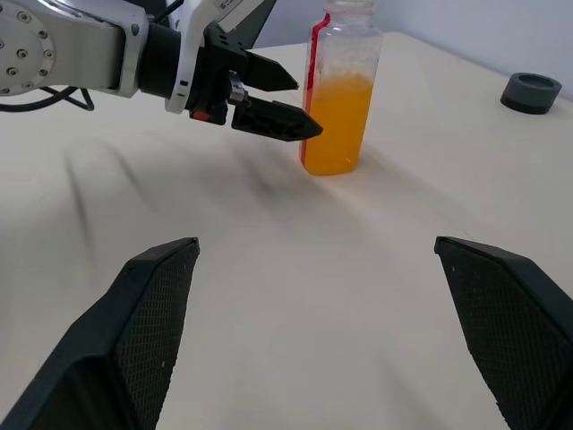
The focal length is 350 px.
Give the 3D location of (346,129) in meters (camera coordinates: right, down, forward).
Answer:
(0.061, -0.078, 0.324)

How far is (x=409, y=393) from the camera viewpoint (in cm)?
18.9

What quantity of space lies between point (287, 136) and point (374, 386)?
7.69 inches

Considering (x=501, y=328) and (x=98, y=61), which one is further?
(x=98, y=61)

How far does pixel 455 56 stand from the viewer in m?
0.648

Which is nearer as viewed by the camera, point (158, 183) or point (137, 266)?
point (137, 266)

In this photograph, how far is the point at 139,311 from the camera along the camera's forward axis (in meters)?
0.064

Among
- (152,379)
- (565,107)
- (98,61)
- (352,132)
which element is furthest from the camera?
(565,107)

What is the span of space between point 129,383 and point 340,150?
30.2 cm

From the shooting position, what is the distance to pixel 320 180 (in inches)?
13.50

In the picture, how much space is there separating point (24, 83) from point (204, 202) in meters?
0.149

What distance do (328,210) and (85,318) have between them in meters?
0.262

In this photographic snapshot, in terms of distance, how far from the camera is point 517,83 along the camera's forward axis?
1.555 ft

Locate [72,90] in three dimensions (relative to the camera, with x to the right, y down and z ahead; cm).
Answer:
(-16.1, -9.7, 27.2)

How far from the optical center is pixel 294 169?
1.162 ft

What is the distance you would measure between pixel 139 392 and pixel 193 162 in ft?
1.022

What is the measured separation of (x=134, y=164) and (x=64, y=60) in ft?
0.442

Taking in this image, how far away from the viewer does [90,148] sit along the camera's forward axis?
372mm

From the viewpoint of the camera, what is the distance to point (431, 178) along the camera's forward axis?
13.88 inches

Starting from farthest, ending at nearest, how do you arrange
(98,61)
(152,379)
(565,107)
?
(565,107) > (98,61) > (152,379)

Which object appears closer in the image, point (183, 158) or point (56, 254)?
point (56, 254)

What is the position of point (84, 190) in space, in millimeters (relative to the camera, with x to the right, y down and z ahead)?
(-178, -22, 321)

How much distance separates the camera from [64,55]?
0.226 meters
